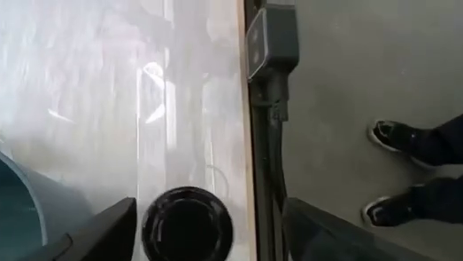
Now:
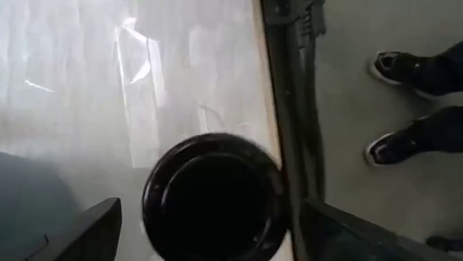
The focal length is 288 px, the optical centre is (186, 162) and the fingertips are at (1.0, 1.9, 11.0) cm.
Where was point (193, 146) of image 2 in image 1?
[182, 192]
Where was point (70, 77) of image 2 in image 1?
[95, 114]
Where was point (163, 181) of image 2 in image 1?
[157, 209]
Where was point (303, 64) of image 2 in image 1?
[274, 139]
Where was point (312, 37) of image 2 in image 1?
[279, 122]
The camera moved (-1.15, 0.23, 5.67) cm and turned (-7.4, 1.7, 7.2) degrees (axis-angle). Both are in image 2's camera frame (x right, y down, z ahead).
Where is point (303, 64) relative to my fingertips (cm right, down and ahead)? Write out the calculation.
Match in image 1: (274, 139)
Lens distortion: small
Without the rotation = (274, 139) rotated by (7.4, -1.7, -7.2) degrees = (261, 91)
Disparity in x = 261 - 303 = -42 px
Pixels from centre = 261 - 186 = 75 px
Depth = (focal length * move right - pixels from centre * move ahead) / disparity = (288 * (-1.15) - 75 * 5.67) / (-42) = (-331.2 - 425.25) / (-42) = -756.45 / (-42) = 18.0 cm
Right of the camera = (x - centre x) * depth / focal length = (303 - 186) * 18.0 / 288 = 7.3 cm
Down from the camera = (y - centre y) * depth / focal length = (64 - 162) * 18.0 / 288 = -6.1 cm
From the fingertips = (right, down, depth) - fingertips = (7.3, -6.1, 18.0) - (1.0, 1.9, 11.0) = (6.3, -8.0, 7.0) cm
Between the fingers? no
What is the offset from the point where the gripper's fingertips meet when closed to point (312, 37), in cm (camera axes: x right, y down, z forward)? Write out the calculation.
Match in image 1: (279, 122)
Lens distortion: small
Without the rotation = (279, 122) rotated by (7.4, -1.7, -7.2) degrees = (264, 73)
Disparity in x = 264 - 312 = -48 px
Pixels from centre = 264 - 186 = 78 px
Depth = (focal length * move right - pixels from centre * move ahead) / disparity = (288 * (-1.15) - 78 * 5.67) / (-48) = (-331.2 - 442.26) / (-48) = -773.46 / (-48) = 16.1 cm
Right of the camera = (x - centre x) * depth / focal length = (312 - 186) * 16.1 / 288 = 7.0 cm
Down from the camera = (y - centre y) * depth / focal length = (37 - 162) * 16.1 / 288 = -7.0 cm
From the fingertips = (right, down, depth) - fingertips = (7.0, -7.0, 16.1) - (1.0, 1.9, 11.0) = (6.0, -8.9, 5.1) cm
Between the fingers? no
